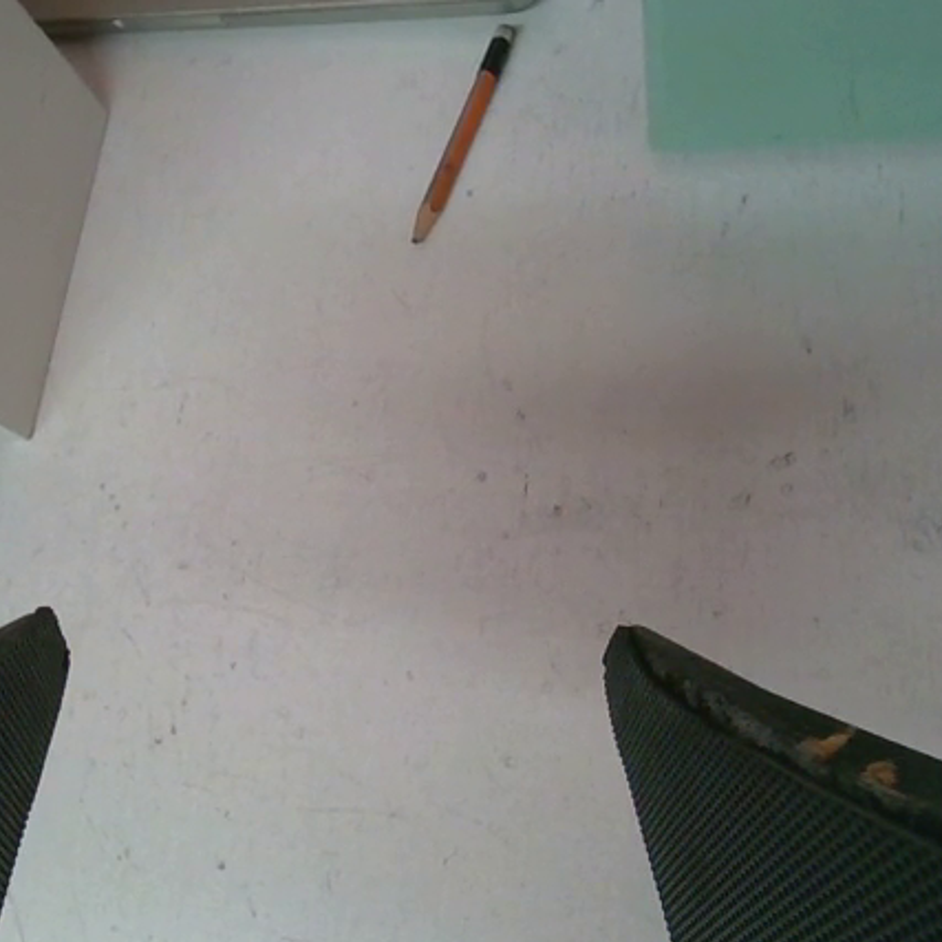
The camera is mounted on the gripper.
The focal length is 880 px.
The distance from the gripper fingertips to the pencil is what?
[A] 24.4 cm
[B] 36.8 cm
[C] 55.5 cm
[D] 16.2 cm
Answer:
A
